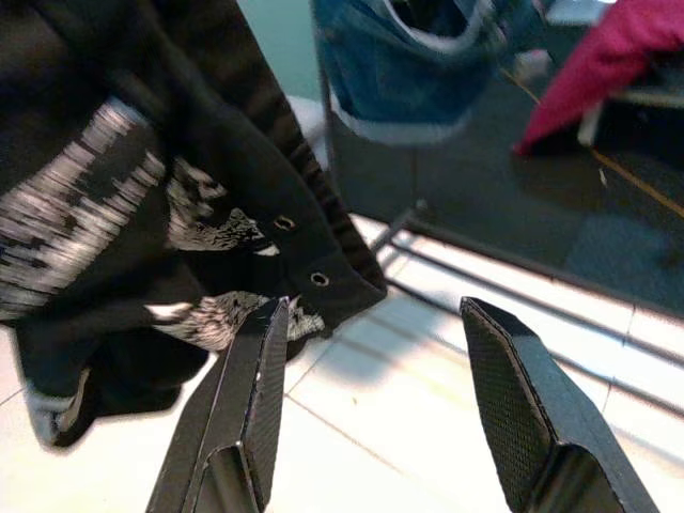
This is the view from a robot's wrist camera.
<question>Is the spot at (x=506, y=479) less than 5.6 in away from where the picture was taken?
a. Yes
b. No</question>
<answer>a</answer>
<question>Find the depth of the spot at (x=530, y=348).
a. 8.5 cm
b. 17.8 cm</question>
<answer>a</answer>
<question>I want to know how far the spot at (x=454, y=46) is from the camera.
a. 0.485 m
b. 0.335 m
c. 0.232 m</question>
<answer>a</answer>
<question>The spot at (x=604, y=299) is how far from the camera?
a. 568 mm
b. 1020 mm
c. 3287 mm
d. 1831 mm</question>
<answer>b</answer>
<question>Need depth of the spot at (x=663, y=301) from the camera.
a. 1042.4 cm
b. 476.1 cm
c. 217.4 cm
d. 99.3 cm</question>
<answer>d</answer>
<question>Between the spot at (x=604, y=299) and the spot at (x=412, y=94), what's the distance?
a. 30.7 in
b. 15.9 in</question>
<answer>a</answer>
